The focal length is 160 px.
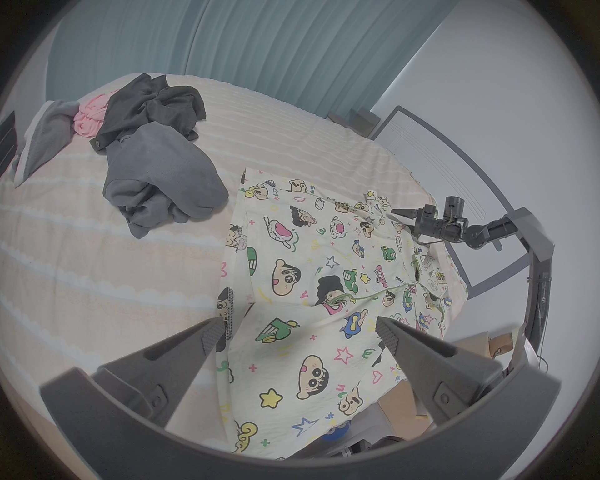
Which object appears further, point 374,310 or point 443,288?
point 443,288

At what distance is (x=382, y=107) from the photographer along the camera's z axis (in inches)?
47.31

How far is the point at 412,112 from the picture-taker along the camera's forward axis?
3.101ft

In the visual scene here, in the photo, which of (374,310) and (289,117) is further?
(289,117)

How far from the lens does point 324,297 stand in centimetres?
21.2

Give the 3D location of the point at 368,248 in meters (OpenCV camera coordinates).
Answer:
(0.147, 0.017, 0.327)

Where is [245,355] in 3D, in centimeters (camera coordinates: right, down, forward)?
(-5.4, 11.6, 13.8)

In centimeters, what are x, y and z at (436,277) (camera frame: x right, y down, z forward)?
(44.1, 11.7, 41.7)

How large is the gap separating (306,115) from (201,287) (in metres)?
1.125

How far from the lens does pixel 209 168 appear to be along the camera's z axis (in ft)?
0.613

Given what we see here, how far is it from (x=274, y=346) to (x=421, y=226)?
18.63 inches

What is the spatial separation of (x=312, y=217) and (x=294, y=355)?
0.224 meters

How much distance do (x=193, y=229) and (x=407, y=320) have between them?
0.406m

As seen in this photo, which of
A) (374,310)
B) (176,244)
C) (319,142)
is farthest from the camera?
(319,142)

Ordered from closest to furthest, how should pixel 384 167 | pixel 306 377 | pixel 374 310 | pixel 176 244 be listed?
1. pixel 306 377
2. pixel 176 244
3. pixel 374 310
4. pixel 384 167

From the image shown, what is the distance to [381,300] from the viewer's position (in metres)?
0.266

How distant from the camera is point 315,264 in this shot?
23.9 cm

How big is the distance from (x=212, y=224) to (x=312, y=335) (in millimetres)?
195

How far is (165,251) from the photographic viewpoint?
0.522 ft

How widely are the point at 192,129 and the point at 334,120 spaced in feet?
4.943

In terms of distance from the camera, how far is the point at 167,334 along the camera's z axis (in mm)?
118

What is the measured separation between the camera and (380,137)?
47.98 inches

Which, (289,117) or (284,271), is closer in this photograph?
(284,271)
